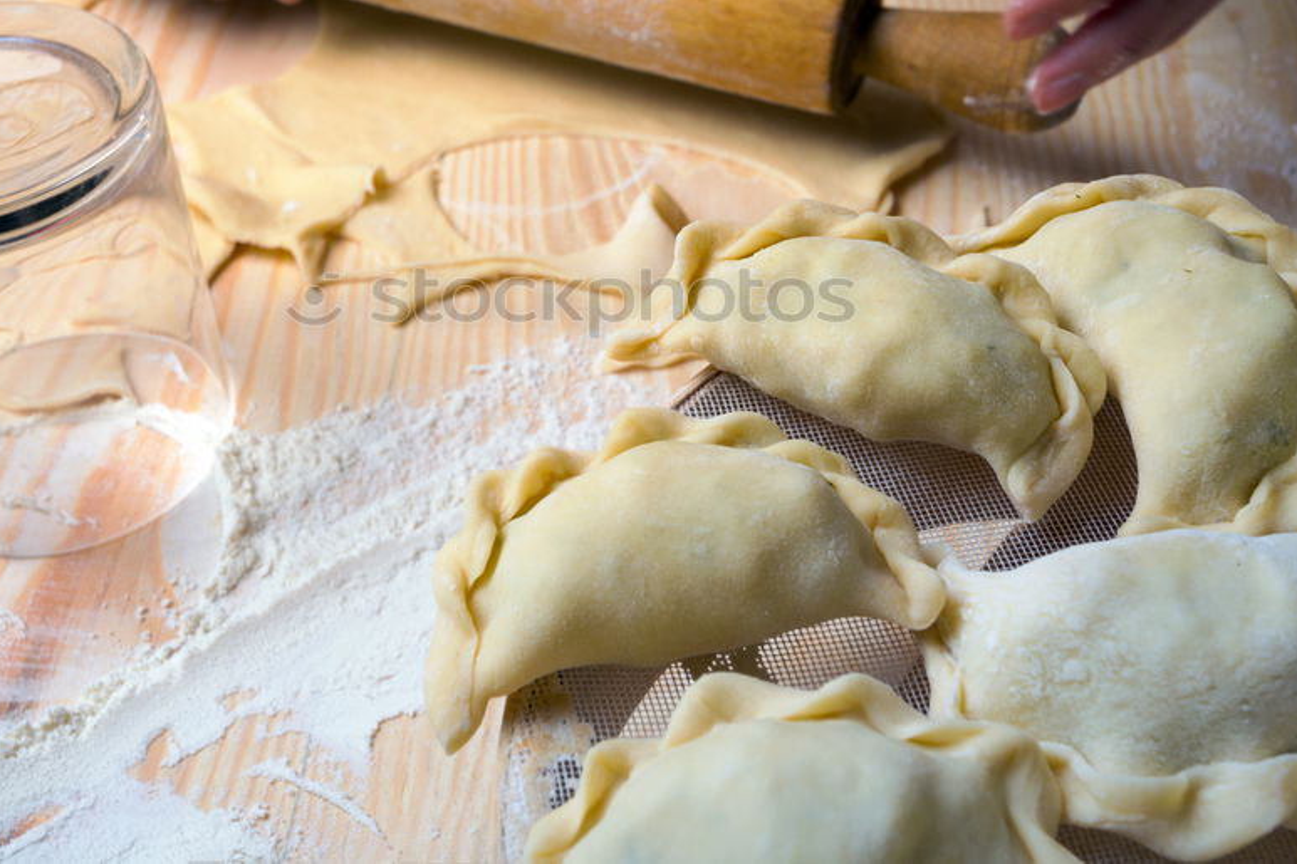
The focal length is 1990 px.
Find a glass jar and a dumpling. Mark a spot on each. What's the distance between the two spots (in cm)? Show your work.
Glass jar: pixel (9, 274), depth: about 44.5 cm
Dumpling: pixel (661, 556), depth: about 33.1 cm
Difference across the image: about 14.8 cm
Depth difference = 44.5 - 33.1 = 11.4 cm
Total distance = sqrt(difference across the image^2 + depth difference^2) = sqrt(14.8^2 + 11.4^2) = 18.7 cm
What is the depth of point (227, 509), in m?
0.422
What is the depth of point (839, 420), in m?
0.360
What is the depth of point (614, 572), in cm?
32.9
